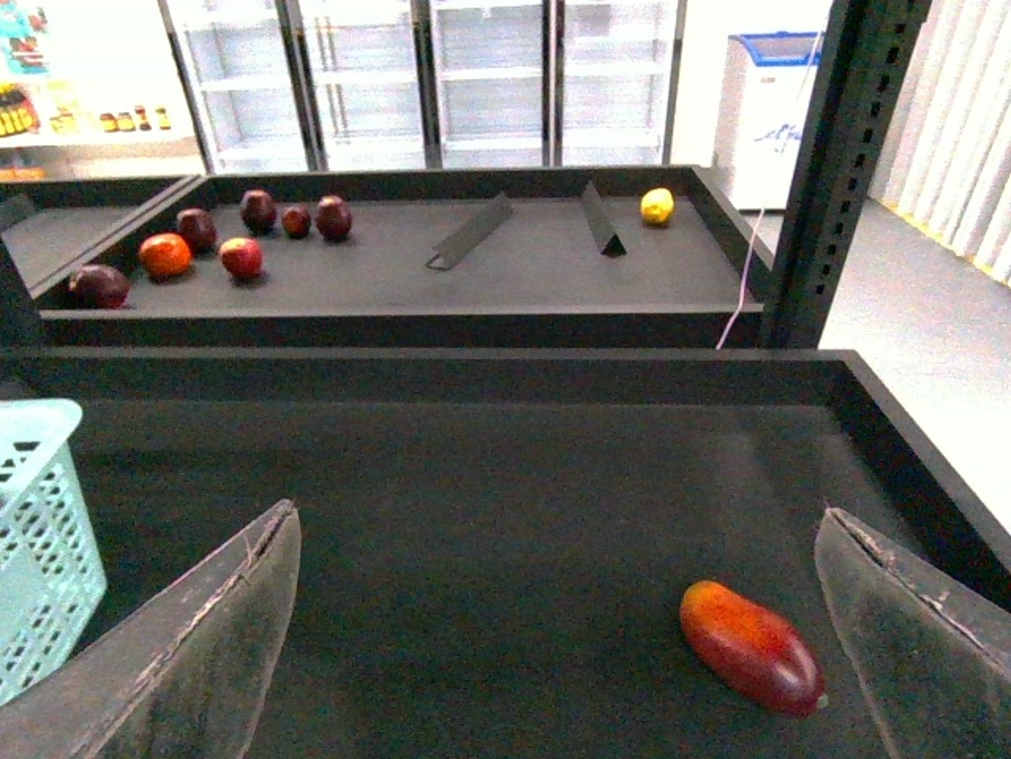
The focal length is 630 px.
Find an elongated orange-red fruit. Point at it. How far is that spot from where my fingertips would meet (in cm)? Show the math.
Where the fingertips would meet: pixel (555, 528), depth ≈ 10.0 cm
Elongated orange-red fruit: pixel (752, 649), depth ≈ 46.8 cm
Ahead = object depth - fingertip depth = 46.8 - 10.0 = 36.8 cm
Right of the fingertips ≈ 17.7 cm
Down from the fingertips ≈ 17.4 cm
Distance = √(ahead² + right² + down²) = √(36.8² + 17.7² + 17.4²) = 44.4 cm
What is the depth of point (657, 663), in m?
0.503
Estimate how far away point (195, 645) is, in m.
0.070
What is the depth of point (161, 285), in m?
1.126
